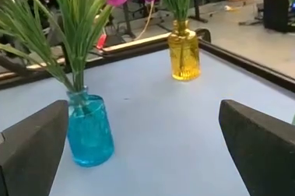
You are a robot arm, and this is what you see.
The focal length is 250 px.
How should the TCP move, along its own three axes, to reach the blue vase at x=89, y=130? (in millimetres) Tell me briefly.
Move the gripper 61 millimetres to the left, 141 millimetres down and 195 millimetres forward.
